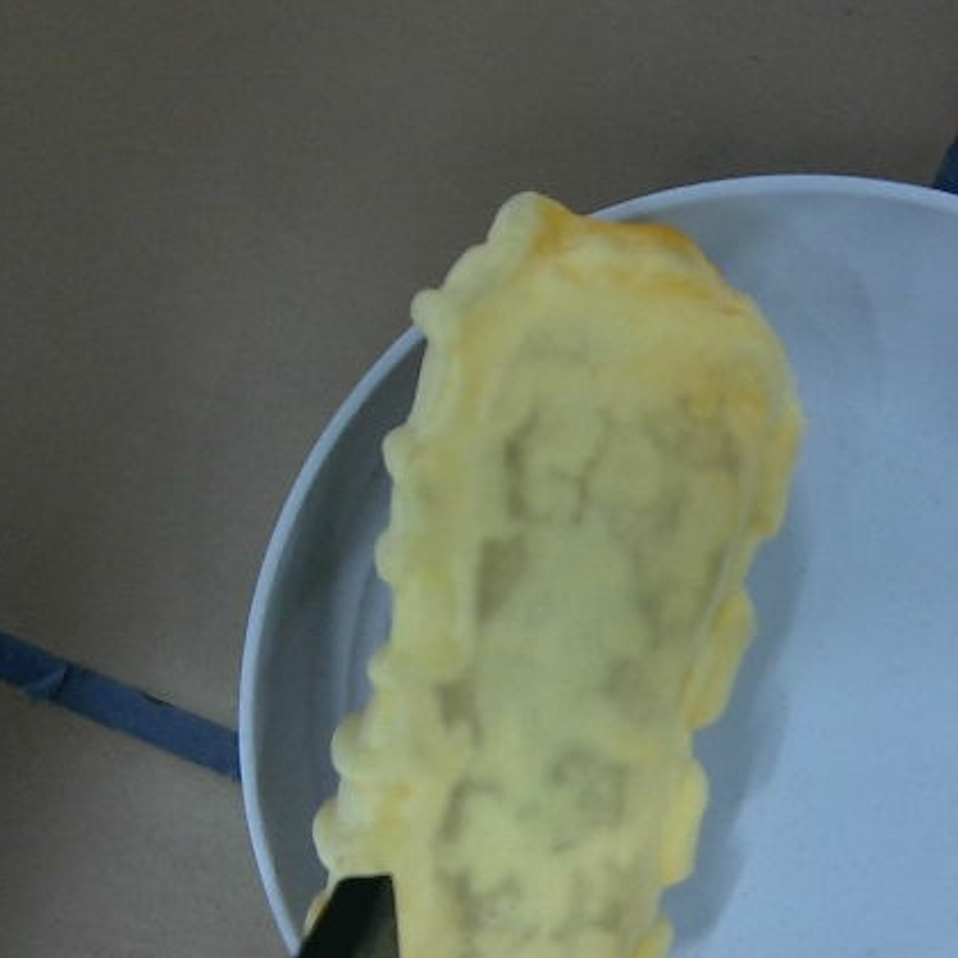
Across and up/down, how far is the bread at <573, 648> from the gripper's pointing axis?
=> 2.1 centimetres to the left, 3.4 centimetres up
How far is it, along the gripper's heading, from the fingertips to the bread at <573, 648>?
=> About 1.1 centimetres
